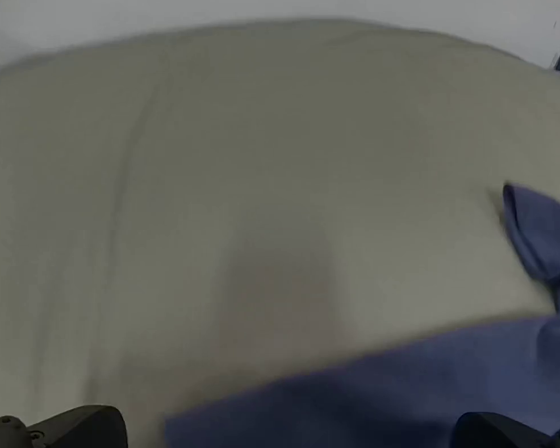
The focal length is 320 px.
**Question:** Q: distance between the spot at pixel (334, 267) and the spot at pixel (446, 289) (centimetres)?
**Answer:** 5.6 cm.

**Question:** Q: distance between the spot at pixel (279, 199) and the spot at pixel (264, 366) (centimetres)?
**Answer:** 9.4 cm.

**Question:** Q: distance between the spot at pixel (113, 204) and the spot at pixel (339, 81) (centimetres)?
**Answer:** 24.0 cm.

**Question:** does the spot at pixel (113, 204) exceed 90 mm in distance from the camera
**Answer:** Yes.

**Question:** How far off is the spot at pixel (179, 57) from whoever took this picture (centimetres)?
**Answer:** 38.1 cm.

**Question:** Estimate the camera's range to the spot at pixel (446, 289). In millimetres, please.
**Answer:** 138 mm.

